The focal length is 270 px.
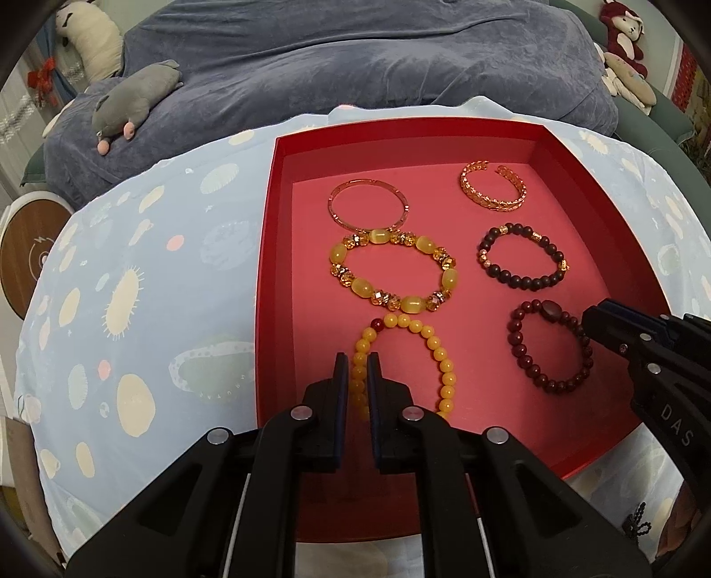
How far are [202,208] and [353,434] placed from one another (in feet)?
0.75

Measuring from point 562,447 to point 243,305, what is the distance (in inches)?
8.61

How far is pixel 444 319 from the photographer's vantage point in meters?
0.15

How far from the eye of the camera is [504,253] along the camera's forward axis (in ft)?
0.56

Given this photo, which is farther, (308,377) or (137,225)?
(137,225)

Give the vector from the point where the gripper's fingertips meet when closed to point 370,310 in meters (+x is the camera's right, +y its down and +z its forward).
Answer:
(0.008, -0.022, 0.027)

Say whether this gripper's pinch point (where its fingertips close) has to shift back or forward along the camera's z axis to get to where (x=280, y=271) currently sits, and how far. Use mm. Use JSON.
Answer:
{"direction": "forward", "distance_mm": 20}

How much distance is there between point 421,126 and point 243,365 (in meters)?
0.21

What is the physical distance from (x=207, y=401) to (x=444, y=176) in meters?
0.24

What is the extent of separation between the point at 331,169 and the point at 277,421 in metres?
0.20

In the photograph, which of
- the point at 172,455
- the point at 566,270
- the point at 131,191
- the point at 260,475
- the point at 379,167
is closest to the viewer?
the point at 260,475

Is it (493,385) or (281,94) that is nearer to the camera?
(493,385)

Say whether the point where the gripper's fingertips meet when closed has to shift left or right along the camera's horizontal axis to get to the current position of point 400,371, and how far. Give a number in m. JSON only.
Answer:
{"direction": "right", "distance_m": 0.024}

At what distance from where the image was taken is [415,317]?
154mm

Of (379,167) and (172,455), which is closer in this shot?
(172,455)

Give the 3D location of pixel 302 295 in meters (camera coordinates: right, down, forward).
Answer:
(-0.033, 0.004, 0.166)

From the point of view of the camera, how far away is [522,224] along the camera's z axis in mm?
181

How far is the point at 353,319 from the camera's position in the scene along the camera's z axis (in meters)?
0.16

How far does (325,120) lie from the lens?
274 millimetres

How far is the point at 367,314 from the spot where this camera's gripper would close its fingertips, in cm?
3.4

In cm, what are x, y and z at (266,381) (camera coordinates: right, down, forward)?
(-3.6, 3.7, 10.2)

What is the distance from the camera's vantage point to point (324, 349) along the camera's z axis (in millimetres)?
148

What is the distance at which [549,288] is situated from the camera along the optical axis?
15.4cm

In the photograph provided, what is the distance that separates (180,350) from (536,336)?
0.23m

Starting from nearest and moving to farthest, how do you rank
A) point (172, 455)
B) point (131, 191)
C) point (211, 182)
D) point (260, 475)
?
point (260, 475) → point (172, 455) → point (211, 182) → point (131, 191)

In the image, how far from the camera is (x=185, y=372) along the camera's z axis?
14.5 cm

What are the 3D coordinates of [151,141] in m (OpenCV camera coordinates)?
(-0.613, -0.442, 0.556)
